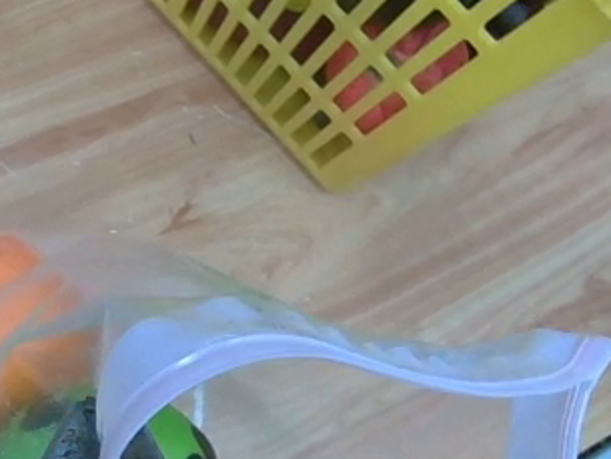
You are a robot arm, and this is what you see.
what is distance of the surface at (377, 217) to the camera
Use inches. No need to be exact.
about 19in
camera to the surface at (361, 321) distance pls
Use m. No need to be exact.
about 0.47m
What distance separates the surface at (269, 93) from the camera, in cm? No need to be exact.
about 46cm
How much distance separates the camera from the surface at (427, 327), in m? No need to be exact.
about 0.48m
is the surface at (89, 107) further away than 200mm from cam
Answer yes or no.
yes
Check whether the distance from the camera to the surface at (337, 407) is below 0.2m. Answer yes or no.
no
